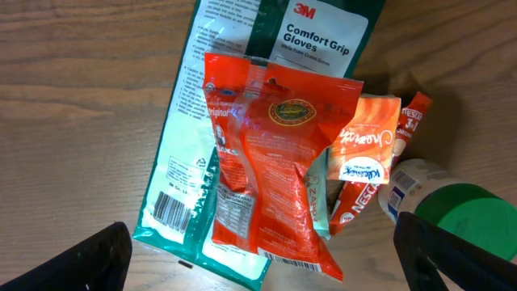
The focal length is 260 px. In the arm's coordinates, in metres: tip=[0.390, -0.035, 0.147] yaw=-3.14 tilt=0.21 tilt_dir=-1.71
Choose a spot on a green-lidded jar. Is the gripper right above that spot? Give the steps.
Green-lidded jar: pixel (424, 191)
Spot straight below the gripper: (253, 172)
Error right in the picture ≈ 0.133 m
Error up in the picture ≈ -0.023 m
Picture right, in the arm's axes = (cos(yaw), sin(yaw)) = (cos(-3.14), sin(-3.14)) = (-1.000, -0.002)
Picture up, in the arm's axes = (-sin(yaw), cos(yaw)) = (0.002, -1.000)
Move = error right × picture right + error up × picture up = 0.133 × (-1.000, -0.002) + (-0.023) × (0.002, -1.000) = (-0.133, 0.023) m
Target = tip + move = (0.390, -0.035) + (-0.133, 0.023) = (0.257, -0.012) m
Length of the move = √((-0.133)² + 0.023²) = 0.135 m
Lined up (within 0.02 m)? 0.135 ≥ 0.02, so no
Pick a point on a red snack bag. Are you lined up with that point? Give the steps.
Red snack bag: pixel (279, 121)
Spot straight below the gripper: (253, 172)
Error right in the picture ≈ 0.015 m
Error up in the picture ≈ 0.034 m
Picture right, in the arm's axes = (cos(yaw), sin(yaw)) = (cos(-3.14), sin(-3.14)) = (-1.000, -0.002)
Picture up, in the arm's axes = (-sin(yaw), cos(yaw)) = (0.002, -1.000)
Move = error right × picture right + error up × picture up = 0.015 × (-1.000, -0.002) + 0.034 × (0.002, -1.000) = (-0.015, -0.034) m
Target = tip + move = (0.390, -0.035) + (-0.015, -0.034) = (0.375, -0.069) m
Length of the move = √((-0.015)² + (-0.034)²) = 0.037 m
Lined up (within 0.02 m)? 0.037 ≥ 0.02, so no
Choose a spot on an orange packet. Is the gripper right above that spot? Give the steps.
Orange packet: pixel (361, 149)
Spot straight below the gripper: (253, 172)
Error right in the picture ≈ 0.090 m
Error up in the picture ≈ 0.005 m
Picture right, in the arm's axes = (cos(yaw), sin(yaw)) = (cos(-3.14), sin(-3.14)) = (-1.000, -0.002)
Picture up, in the arm's axes = (-sin(yaw), cos(yaw)) = (0.002, -1.000)
Move = error right × picture right + error up × picture up = 0.090 × (-1.000, -0.002) + 0.005 × (0.002, -1.000) = (-0.090, -0.005) m
Target = tip + move = (0.390, -0.035) + (-0.090, -0.005) = (0.300, -0.040) m
Length of the move = √((-0.090)² + (-0.005)²) = 0.090 m
Lined up (within 0.02 m)? 0.090 ≥ 0.02, so no
